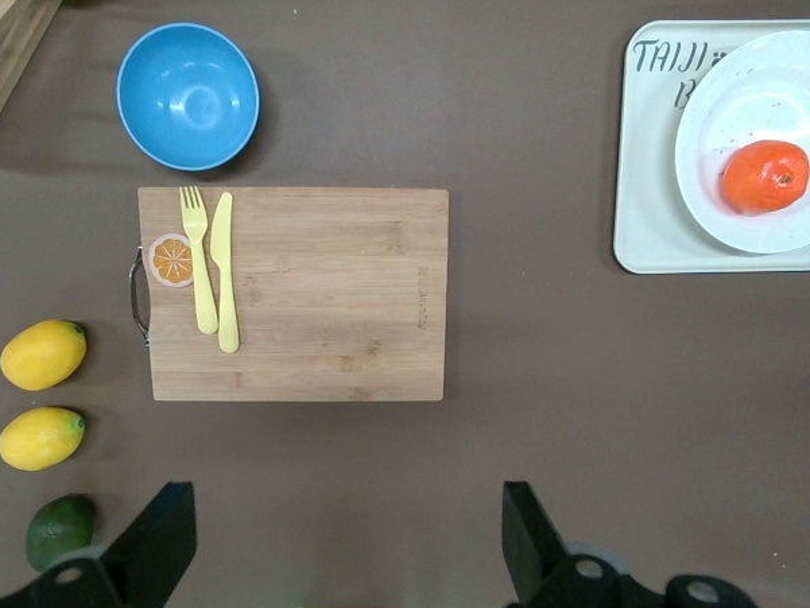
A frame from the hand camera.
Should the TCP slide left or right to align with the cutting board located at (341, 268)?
left
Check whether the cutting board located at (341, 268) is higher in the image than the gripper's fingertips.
Yes
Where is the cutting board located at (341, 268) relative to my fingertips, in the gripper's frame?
Left: 3.5 centimetres, up: 5.5 centimetres and forward: 40.9 centimetres
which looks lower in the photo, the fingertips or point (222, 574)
Point (222, 574)
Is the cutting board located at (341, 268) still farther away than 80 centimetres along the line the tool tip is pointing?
No
